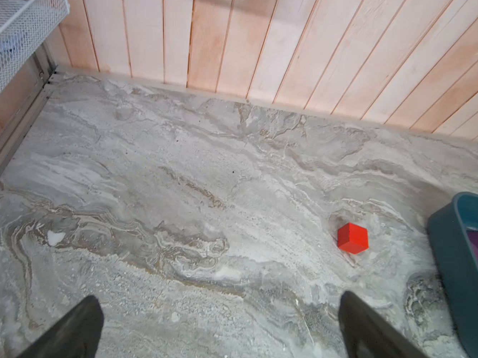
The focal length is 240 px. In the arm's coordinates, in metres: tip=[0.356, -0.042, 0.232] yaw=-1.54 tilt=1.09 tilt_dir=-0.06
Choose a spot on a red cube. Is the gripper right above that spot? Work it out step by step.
Red cube: at (352, 239)
Going straight down, the gripper lands at: (188, 333)
Offset right in the image ≈ 0.223 m
Offset up in the image ≈ 0.106 m
Image right, in the arm's axes = (cos(yaw), sin(yaw)) = (cos(-1.54), sin(-1.54)) = (0.031, -1.000)
Image up, in the arm's axes = (-sin(yaw), cos(yaw)) = (1.000, 0.031)
Move = offset right × image right + offset up × image up = 0.223 × (0.031, -1.000) + 0.106 × (1.000, 0.031) = (0.113, -0.220) m
Goal = tip + move = (0.356, -0.042) + (0.113, -0.220) = (0.469, -0.262) m
Distance to move = √(0.113² + (-0.220)²) = 0.247 m
Lined up (within 0.02 m)? 0.247 ≥ 0.02, so no
